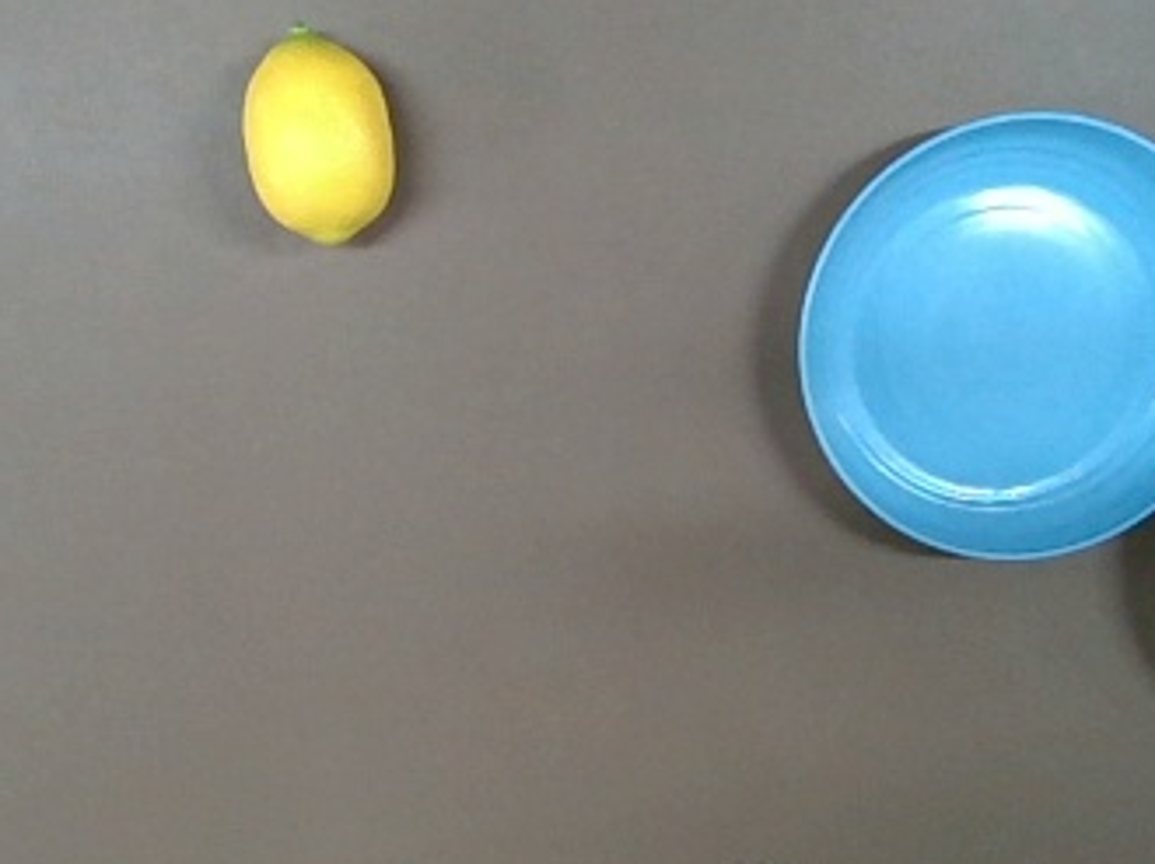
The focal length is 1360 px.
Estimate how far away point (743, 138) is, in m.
0.60
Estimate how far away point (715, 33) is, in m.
0.60
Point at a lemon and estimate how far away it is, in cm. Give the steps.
Pixel: (320, 134)
Endpoints: (320, 36), (320, 243)
Size in the image = 243 - 36 = 207 px
Actual size ≈ 8.5 cm
Distance from the camera = focal length · actual size / size in the image = 1360 · 8.5 / 207 = 55.8 cm
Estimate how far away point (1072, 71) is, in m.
0.59
